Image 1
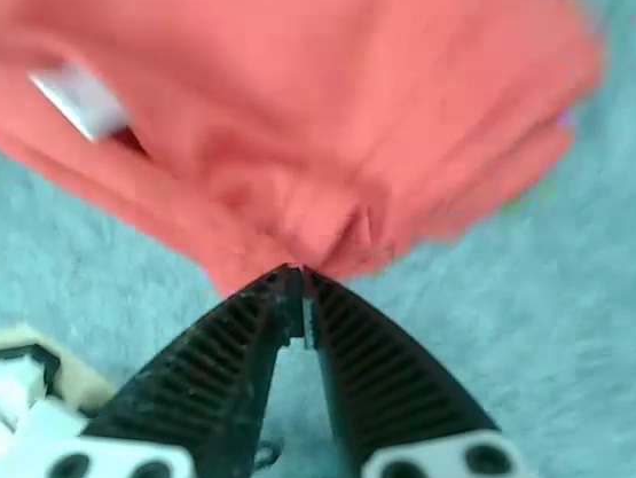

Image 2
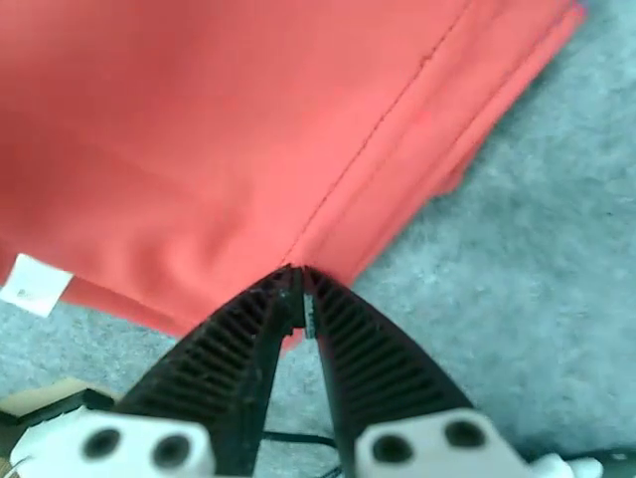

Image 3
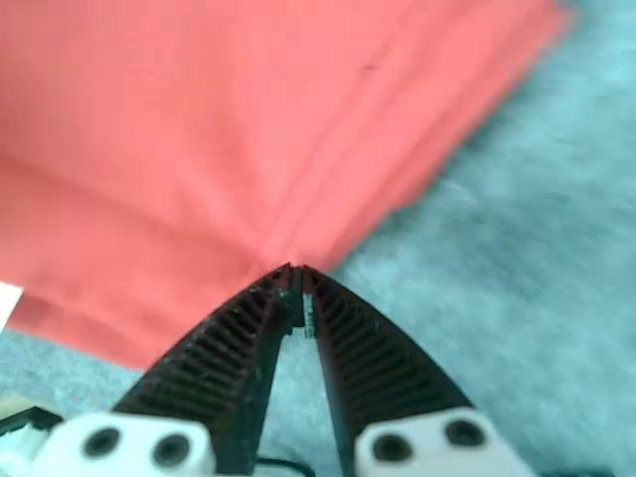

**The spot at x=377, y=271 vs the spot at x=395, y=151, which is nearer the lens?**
I'd say the spot at x=395, y=151.

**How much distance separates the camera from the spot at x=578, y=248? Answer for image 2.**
Estimated at 14.6 cm.

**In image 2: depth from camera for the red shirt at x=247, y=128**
Around 13.4 cm.

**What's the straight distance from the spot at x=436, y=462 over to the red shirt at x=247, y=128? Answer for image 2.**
The distance is about 9.9 cm.

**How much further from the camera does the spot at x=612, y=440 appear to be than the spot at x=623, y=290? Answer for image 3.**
3.9 cm farther.

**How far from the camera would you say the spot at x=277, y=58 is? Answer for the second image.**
It's about 12.3 cm away.

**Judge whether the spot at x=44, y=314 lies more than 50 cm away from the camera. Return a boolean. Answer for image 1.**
False

